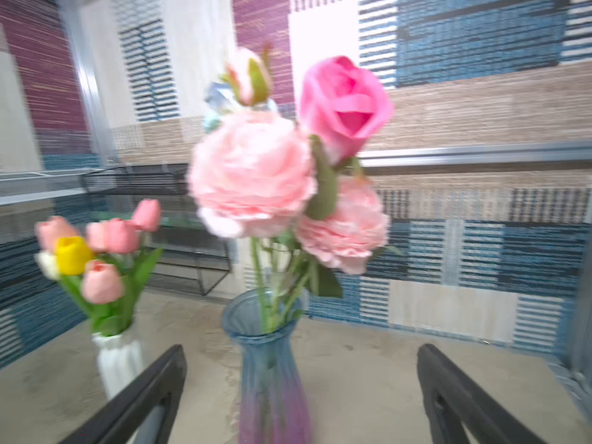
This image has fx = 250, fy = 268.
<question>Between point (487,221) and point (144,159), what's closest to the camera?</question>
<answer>Point (487,221).</answer>
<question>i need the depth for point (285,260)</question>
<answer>24.8 centimetres.</answer>
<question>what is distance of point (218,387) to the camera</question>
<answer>48.6 centimetres.</answer>
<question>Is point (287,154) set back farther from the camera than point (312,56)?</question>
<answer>No.</answer>
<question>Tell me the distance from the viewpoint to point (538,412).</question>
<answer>40.1 centimetres.</answer>
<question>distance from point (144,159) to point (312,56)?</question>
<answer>57.9 centimetres.</answer>
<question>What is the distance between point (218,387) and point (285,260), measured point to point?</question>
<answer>38.0 centimetres.</answer>
